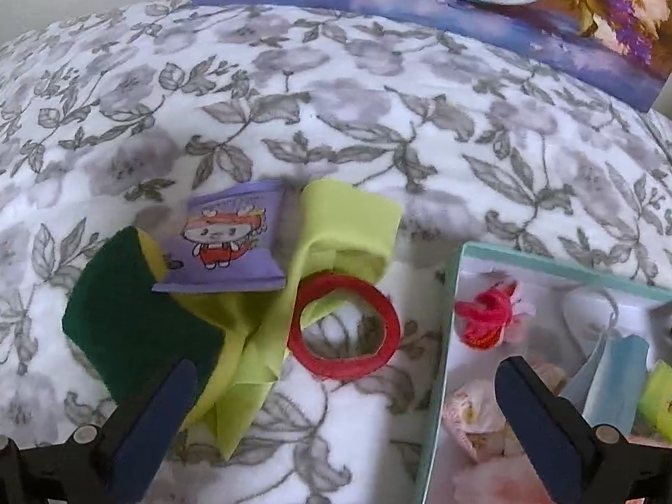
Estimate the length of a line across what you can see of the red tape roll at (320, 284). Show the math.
Physical span ≈ 5.2 cm
Edges: (336, 379), (356, 277)
Apparent span = sqrt((356 - 336)^2 + (379 - 277)^2) = 104 px
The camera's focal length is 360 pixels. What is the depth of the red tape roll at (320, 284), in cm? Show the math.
Distance from the camera = focal length * physical span / apparent span = 360 * 5.2 / 104 = 18.0 cm
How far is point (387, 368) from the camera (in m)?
0.182
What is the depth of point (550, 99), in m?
0.288
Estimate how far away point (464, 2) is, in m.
0.285
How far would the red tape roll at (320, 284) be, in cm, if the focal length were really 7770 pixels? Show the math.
Distance from the camera = focal length * physical span / apparent span = 7770 * 5.2 / 104 = 388.5 cm
